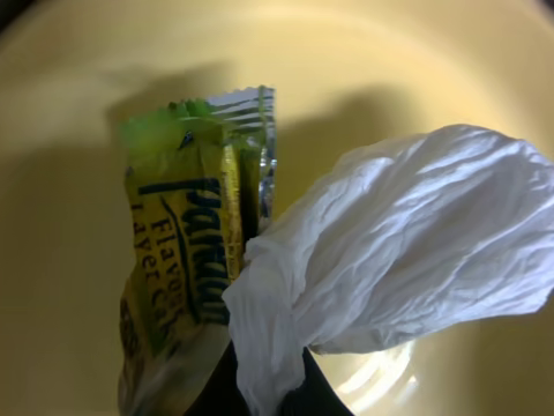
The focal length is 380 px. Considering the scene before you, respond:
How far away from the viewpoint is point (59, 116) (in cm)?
10.2

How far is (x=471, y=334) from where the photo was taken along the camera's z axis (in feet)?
0.368

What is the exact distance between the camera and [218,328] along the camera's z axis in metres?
0.085

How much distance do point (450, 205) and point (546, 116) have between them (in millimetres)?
50

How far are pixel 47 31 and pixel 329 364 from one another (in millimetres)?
123

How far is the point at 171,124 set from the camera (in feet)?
0.281

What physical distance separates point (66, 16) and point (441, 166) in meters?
0.106

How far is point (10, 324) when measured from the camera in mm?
102

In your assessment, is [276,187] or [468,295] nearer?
[468,295]

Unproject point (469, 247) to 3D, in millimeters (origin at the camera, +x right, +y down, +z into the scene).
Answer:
(43, 9, 86)

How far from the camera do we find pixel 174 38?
10.3 centimetres

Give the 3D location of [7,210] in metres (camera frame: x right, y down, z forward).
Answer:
(-0.076, 0.001, 0.101)

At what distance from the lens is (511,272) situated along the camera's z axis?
3.34 inches

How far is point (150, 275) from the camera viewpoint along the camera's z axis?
8.8cm

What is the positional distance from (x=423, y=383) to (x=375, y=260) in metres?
0.054

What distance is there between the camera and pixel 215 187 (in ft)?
0.275

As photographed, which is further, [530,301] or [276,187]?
[276,187]

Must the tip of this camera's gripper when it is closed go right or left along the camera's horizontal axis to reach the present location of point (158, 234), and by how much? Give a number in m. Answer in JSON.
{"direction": "left", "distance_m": 0.023}

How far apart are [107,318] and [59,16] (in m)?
0.085

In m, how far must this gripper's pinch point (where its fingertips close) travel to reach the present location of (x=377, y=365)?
0.040

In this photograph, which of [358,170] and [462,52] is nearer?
[358,170]

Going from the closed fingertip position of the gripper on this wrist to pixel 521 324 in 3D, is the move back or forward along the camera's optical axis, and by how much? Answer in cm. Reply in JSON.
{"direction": "forward", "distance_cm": 1.8}

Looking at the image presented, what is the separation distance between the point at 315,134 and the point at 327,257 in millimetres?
41

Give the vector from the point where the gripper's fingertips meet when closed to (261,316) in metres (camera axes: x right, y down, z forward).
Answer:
(0.002, -0.014, -0.025)

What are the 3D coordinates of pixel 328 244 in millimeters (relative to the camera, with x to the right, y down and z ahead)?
(11, 8, 82)
